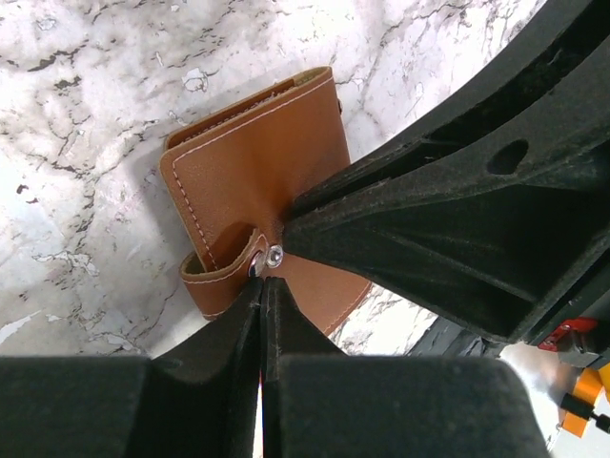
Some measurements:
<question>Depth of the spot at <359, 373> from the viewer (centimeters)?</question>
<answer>~3.3 cm.</answer>
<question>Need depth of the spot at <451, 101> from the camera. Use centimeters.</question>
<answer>~12.3 cm.</answer>
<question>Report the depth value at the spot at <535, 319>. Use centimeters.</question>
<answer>~11.7 cm.</answer>
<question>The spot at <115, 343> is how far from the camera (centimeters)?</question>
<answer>~13.6 cm.</answer>
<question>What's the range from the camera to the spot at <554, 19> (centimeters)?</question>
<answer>~10.2 cm.</answer>
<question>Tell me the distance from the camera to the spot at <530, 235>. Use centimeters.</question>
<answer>~11.2 cm.</answer>
